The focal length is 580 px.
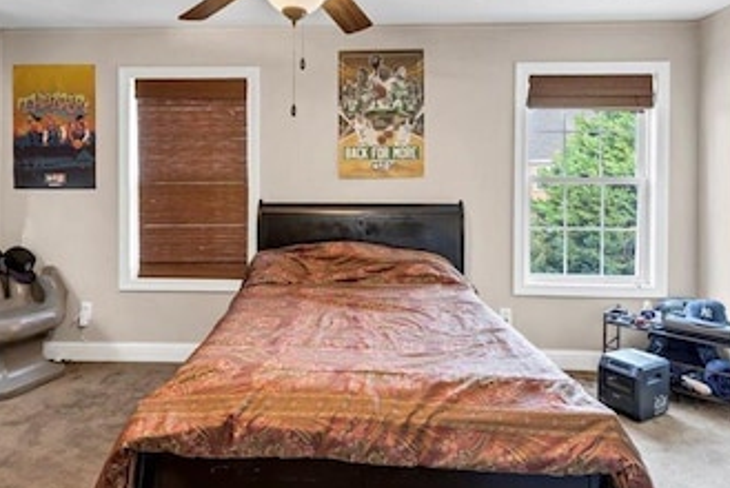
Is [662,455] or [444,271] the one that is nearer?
[662,455]

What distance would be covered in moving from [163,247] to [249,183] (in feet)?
2.68

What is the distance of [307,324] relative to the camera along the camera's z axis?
264 centimetres

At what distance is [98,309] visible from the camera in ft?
13.9

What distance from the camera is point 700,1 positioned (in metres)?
3.55

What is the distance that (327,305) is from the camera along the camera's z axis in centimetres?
305

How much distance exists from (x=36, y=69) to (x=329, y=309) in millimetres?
3009

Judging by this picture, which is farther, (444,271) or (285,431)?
(444,271)

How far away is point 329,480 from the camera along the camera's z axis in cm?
181

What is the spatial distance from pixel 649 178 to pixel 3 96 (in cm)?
475

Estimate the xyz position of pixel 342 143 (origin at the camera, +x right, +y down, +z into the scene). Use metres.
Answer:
(-0.18, -0.75, 4.14)

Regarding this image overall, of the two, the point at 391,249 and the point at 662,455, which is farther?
the point at 391,249

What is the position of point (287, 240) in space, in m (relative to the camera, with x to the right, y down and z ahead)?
(-0.57, -0.04, 4.09)

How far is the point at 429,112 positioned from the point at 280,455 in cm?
294

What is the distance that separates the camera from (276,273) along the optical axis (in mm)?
3589

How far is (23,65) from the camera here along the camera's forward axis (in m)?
4.05

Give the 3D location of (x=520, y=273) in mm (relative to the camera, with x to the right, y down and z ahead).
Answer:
(1089, 192, 4212)

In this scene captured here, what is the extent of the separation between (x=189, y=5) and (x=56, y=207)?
6.06 ft

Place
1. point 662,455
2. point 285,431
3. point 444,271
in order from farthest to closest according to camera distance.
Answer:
point 444,271 → point 662,455 → point 285,431

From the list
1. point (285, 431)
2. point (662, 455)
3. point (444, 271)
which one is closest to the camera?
point (285, 431)

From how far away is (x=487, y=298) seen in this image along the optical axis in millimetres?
4246

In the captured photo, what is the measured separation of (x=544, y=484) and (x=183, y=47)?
3651 mm

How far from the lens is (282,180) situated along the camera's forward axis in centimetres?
417
